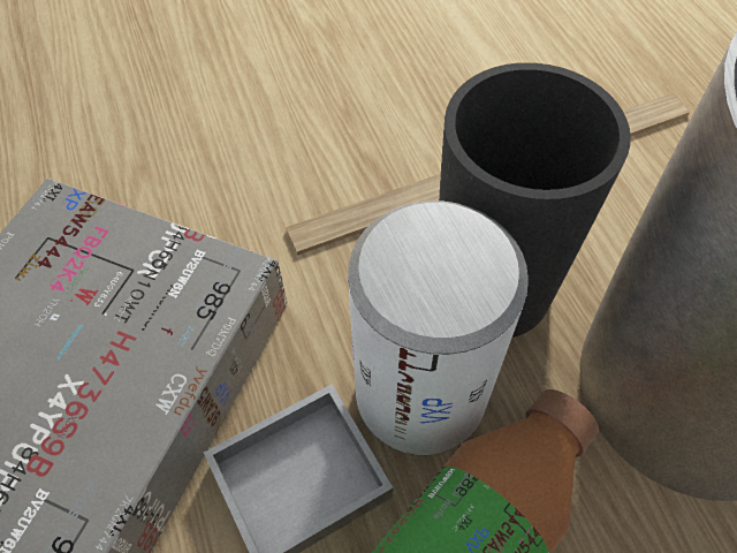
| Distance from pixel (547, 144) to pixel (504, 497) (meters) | 0.162 m |
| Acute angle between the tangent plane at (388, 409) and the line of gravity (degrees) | 0° |
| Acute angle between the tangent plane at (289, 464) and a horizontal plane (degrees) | 0° |
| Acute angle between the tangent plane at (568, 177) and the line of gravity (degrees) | 2° |
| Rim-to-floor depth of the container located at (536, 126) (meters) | 0.123 m |
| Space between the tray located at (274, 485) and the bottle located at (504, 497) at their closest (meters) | 0.014 m |
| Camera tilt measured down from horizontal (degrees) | 58° |
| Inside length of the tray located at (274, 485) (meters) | 0.061 m |
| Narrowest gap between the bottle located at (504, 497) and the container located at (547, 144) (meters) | 0.042 m |
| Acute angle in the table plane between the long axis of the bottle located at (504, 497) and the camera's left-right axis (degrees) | 49° |
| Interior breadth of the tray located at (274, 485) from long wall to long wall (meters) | 0.052 m |
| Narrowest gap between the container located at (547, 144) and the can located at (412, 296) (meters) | 0.007 m |
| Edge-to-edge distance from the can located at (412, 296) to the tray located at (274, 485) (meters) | 0.006 m |
